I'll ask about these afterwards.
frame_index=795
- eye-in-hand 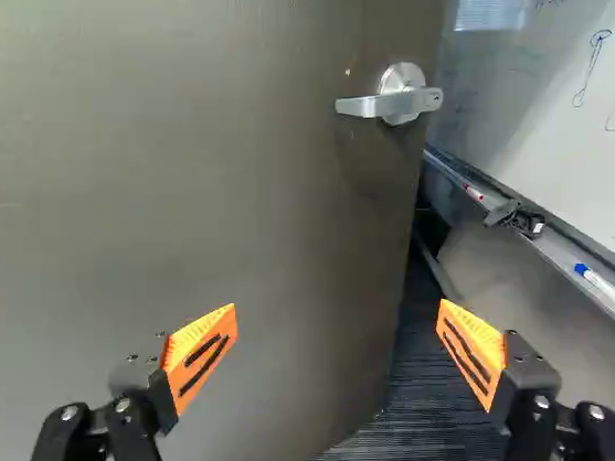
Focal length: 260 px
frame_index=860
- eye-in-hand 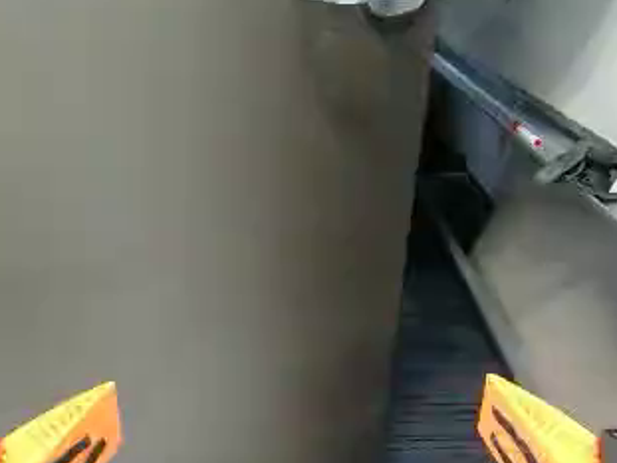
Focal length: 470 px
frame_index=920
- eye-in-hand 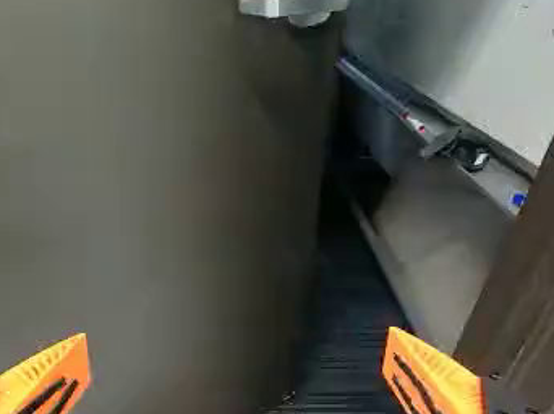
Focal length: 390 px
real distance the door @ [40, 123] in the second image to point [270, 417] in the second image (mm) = 558
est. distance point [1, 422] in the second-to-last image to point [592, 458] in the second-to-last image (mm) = 599
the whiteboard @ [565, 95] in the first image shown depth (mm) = 569
